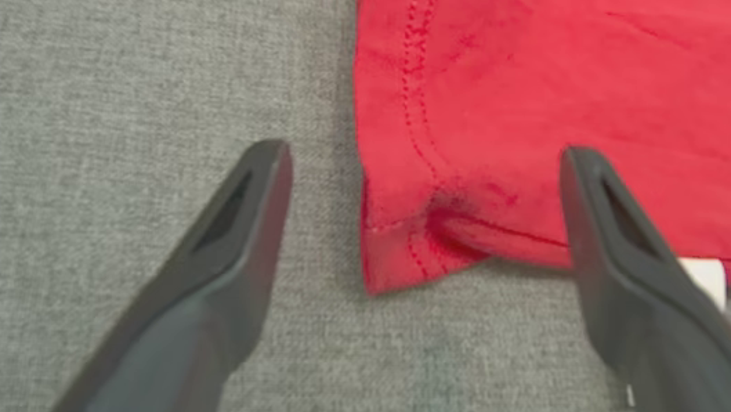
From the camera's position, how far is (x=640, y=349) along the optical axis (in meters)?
0.08

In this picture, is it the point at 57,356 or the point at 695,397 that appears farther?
the point at 57,356

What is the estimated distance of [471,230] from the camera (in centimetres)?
14.3

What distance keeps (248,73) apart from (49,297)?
0.06 m

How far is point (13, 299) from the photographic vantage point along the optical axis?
12.1cm

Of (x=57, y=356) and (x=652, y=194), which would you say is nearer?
(x=57, y=356)

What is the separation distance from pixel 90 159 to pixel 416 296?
0.07m

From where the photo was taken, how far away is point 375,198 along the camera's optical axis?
0.13 meters

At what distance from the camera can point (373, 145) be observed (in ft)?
0.47

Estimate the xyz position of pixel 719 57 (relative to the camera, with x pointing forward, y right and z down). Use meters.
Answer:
(0.198, 0.108, -0.045)

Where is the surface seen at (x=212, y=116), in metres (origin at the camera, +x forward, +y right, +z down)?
(0.145, -0.033, -0.019)

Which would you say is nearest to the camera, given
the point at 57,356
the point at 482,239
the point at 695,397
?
the point at 695,397

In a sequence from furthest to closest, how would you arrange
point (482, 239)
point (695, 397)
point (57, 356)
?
1. point (482, 239)
2. point (57, 356)
3. point (695, 397)

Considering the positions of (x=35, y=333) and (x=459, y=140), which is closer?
(x=35, y=333)

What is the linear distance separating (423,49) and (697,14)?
0.342 feet

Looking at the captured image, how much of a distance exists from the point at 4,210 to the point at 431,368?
0.279 feet

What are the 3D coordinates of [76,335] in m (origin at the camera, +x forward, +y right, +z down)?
(0.121, -0.050, 0.022)

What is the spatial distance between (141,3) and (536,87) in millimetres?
99

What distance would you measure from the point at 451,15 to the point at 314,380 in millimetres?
97

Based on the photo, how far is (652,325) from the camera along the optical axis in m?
0.08

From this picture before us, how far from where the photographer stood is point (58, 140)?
134 millimetres

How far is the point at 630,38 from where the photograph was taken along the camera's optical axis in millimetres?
192

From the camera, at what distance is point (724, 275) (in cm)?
15.5
